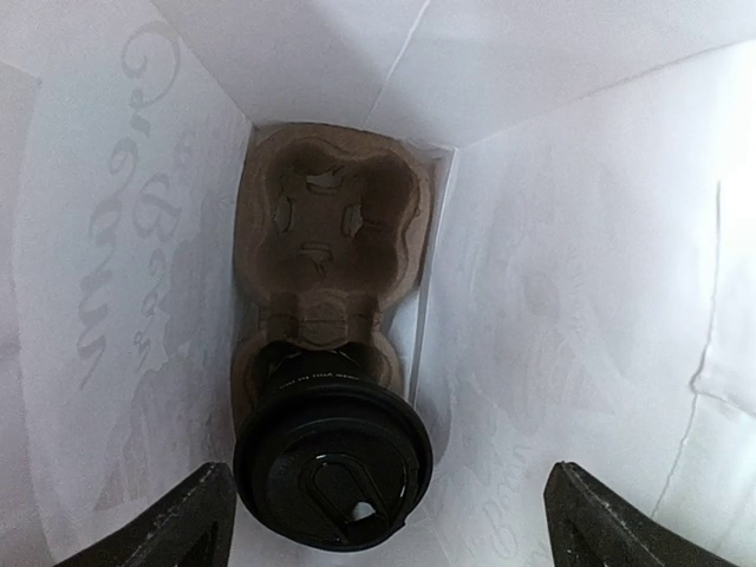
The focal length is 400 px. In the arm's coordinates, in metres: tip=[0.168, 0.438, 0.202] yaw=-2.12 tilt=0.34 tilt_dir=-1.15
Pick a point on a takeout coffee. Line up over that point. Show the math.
Takeout coffee: pixel (331, 467)
Spot straight below the gripper: (357, 397)
Offset right in the picture ≈ -0.014 m
Offset up in the picture ≈ -0.027 m
Picture right, in the arm's axes = (cos(yaw), sin(yaw)) = (cos(-2.12), sin(-2.12)) = (-0.522, -0.853)
Picture up, in the arm's axes = (-sin(yaw), cos(yaw)) = (0.853, -0.522)
Move = offset right · picture right + offset up · picture up = -0.014 · (-0.522, -0.853) + (-0.027) · (0.853, -0.522) = (-0.016, 0.026) m
New position = tip + move = (0.168, 0.438) + (-0.016, 0.026) = (0.152, 0.464) m
Length of the move = √((-0.016)² + 0.026²) = 0.031 m
Already lined up (within 0.02 m)? 0.031 ≥ 0.02, so no
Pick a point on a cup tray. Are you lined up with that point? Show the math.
Cup tray: pixel (337, 225)
Spot straight below the gripper: (357, 397)
Offset right in the picture ≈ 0.002 m
Offset up in the picture ≈ 0.068 m
Picture right, in the arm's axes = (cos(yaw), sin(yaw)) = (cos(-2.12), sin(-2.12)) = (-0.522, -0.853)
Picture up, in the arm's axes = (-sin(yaw), cos(yaw)) = (0.853, -0.522)
Move = offset right · picture right + offset up · picture up = 0.002 · (-0.522, -0.853) + 0.068 · (0.853, -0.522) = (0.057, -0.037) m
New position = tip + move = (0.168, 0.438) + (0.057, -0.037) = (0.225, 0.401) m
Length of the move = √(0.057² + (-0.037)²) = 0.068 m
Lined up (within 0.02 m)? 0.068 ≥ 0.02, so no
